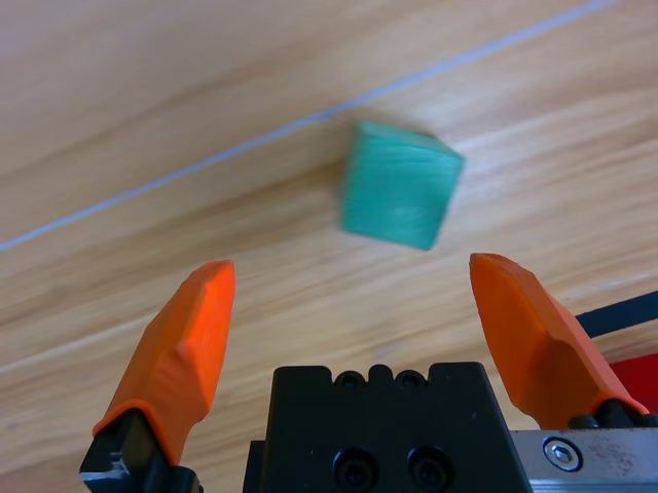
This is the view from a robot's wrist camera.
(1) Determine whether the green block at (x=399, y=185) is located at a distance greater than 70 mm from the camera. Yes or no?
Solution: yes
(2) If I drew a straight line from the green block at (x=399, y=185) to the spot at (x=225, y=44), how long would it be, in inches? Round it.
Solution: 4 in
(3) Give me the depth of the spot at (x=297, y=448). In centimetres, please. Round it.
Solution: 7 cm
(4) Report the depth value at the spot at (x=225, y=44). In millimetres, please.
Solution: 181 mm
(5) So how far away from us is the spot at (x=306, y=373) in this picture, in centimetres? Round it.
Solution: 8 cm
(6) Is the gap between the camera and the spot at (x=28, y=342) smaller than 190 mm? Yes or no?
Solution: no
